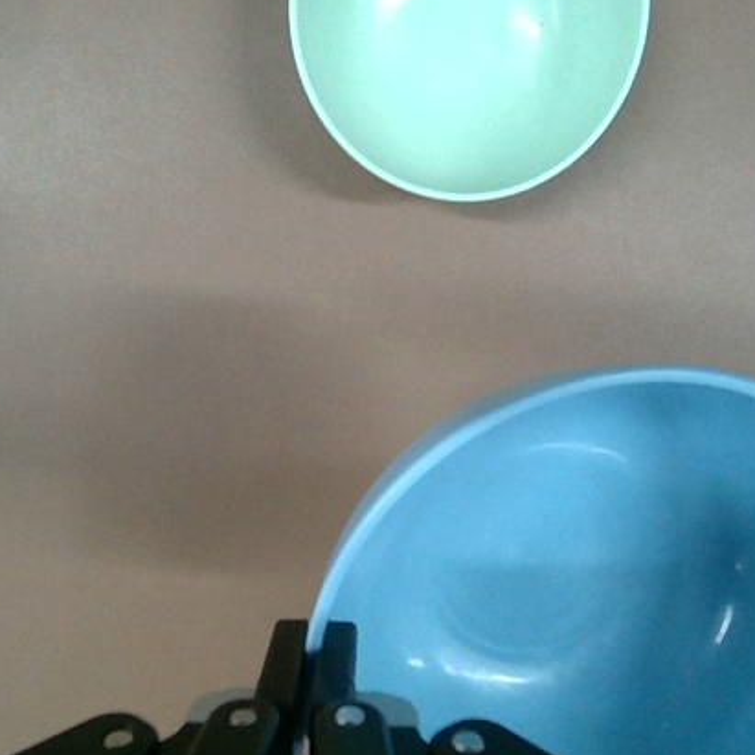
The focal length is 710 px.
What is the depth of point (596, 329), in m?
0.350
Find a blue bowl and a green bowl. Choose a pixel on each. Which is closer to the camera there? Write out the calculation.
Blue bowl: at (643, 568), depth: about 19.2 cm
Green bowl: at (465, 85), depth: about 31.2 cm
Depths: 19.2 < 31.2
Closer to the camera: blue bowl
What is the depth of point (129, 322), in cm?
34.1
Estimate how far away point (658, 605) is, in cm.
19.3
